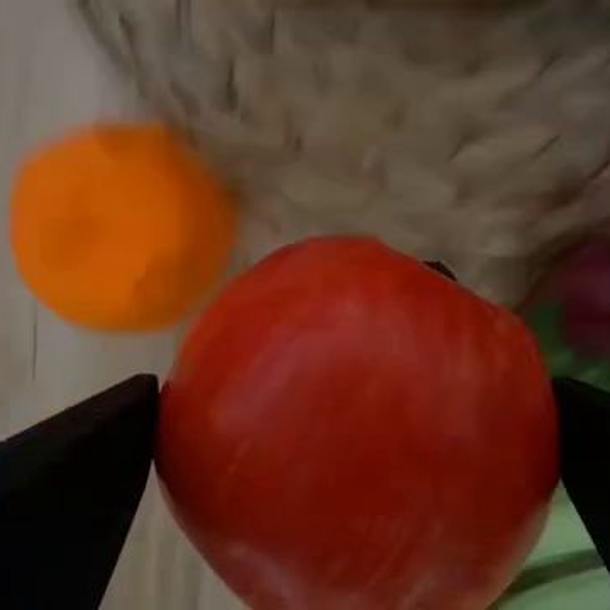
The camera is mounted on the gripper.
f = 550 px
Input: Which sideways direction, as seen in the image, moves the gripper toward the orange at (119, 227)? Format: JSON
Output: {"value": "left"}
Input: To get the red apple to the orange at (119, 227), which way does it have to go in the frame: down or up? Format: JSON
Output: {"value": "up"}
Input: i need to know: does the orange at (119, 227) go farther from the camera or closer to the camera when it's moved to the red apple? Format: JSON
Output: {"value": "closer"}
Input: To get to the orange at (119, 227) in this view, which way must the red apple slide, left or right? Format: JSON
Output: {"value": "left"}
